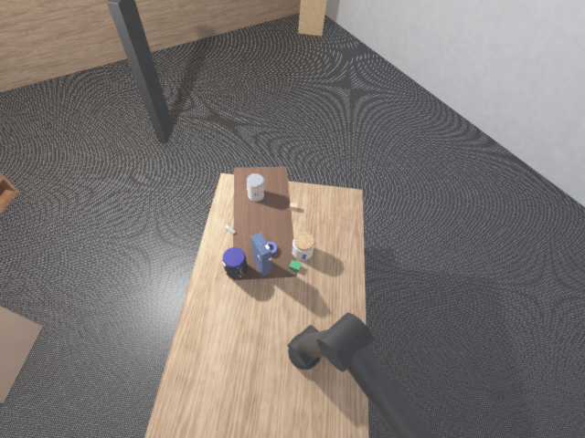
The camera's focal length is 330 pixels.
Question: Out of the surface at (506, 421) and the jar at (234, 263), which is closer in?
Answer: jar at (234, 263)

Question: Out of the can at (255, 187) and the box at (261, 254), which is closer in?
Answer: box

Question: Out of the surface at (1, 329) and the surface at (354, 339), which is closer in?
Answer: surface at (354, 339)

Question: Out of the surface at (241, 242) and the surface at (51, 289), which is closer in?
Answer: surface at (241, 242)

Question: How far is it from the jar at (234, 263) over to the box at (261, 254)? Measure in metres.
Answer: 0.12

